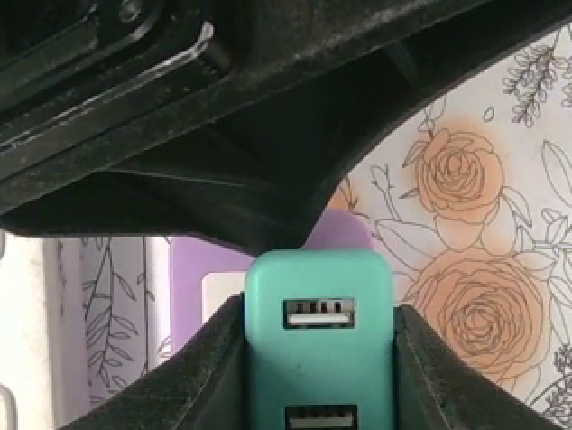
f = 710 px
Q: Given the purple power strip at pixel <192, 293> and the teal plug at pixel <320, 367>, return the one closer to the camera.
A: The teal plug is closest.
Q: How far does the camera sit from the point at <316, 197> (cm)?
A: Roughly 13.4 centimeters from the viewpoint.
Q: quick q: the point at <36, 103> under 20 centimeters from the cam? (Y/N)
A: Y
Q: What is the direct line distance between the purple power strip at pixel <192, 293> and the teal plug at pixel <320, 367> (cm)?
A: That's roughly 5.5 centimeters.
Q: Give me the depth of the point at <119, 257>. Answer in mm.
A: The point at <119, 257> sits about 197 millimeters away.
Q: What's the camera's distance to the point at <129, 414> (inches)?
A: 3.4 inches.
